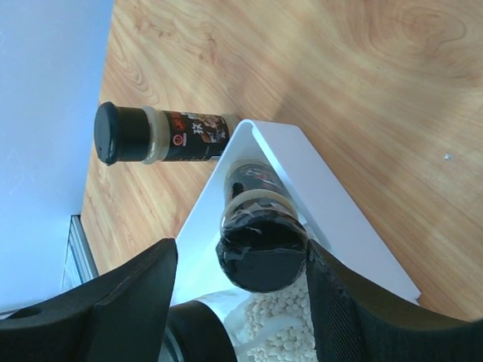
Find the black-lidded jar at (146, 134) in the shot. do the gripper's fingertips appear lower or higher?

lower

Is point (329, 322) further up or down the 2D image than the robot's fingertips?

down

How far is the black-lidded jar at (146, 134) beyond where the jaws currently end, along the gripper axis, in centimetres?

approximately 10.2 cm

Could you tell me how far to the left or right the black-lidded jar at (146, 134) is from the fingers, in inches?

left by 2.5 in

